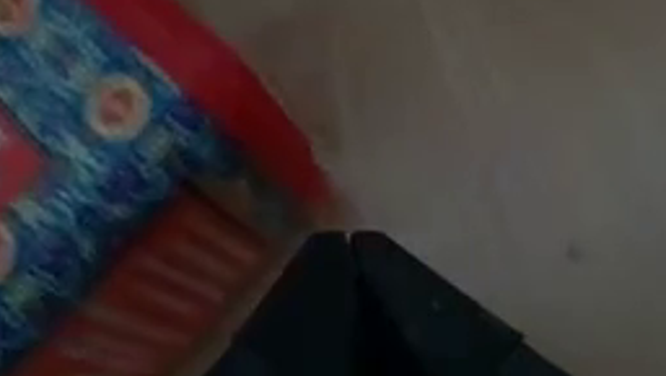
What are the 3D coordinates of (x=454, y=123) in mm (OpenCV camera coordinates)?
(19, -11, 138)

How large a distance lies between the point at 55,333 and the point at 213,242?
2.4 cm

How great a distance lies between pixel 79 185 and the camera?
0.096m

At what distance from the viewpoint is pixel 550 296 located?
0.422 feet

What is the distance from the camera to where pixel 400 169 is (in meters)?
0.138

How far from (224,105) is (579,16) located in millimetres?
69

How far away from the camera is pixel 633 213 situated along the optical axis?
129 mm

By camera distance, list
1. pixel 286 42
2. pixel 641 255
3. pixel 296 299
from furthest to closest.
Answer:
pixel 286 42, pixel 641 255, pixel 296 299

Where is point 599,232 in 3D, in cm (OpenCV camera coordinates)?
(3.9, 0.6, 12.9)

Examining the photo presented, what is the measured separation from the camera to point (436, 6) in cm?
14.4

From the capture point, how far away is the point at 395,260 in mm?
97

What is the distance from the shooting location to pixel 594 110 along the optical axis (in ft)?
0.441

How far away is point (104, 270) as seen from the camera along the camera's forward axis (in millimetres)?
98

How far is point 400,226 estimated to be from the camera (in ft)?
0.445

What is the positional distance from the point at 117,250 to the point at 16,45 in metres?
0.029

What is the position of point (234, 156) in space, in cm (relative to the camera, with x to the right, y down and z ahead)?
(-1.2, -0.4, 10.5)

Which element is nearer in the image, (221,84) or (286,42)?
(221,84)

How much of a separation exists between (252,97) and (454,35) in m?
0.051

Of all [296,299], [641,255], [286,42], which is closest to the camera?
[296,299]

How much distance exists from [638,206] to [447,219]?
0.092 ft

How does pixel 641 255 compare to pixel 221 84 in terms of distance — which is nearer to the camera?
pixel 221 84

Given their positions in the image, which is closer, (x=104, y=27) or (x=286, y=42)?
(x=104, y=27)
